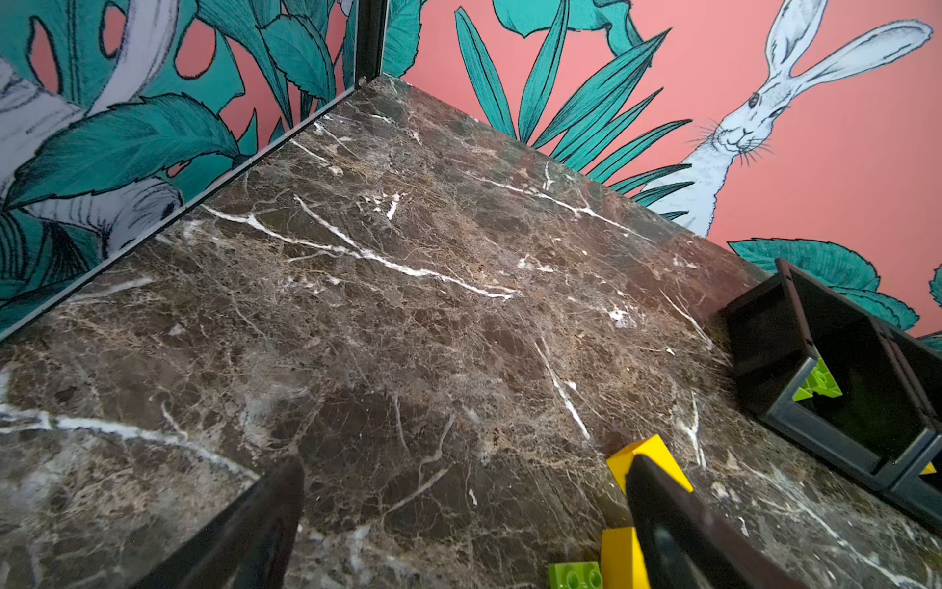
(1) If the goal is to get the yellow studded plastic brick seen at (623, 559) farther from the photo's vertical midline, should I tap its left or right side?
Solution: left
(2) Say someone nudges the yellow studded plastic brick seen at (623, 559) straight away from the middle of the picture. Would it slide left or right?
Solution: right
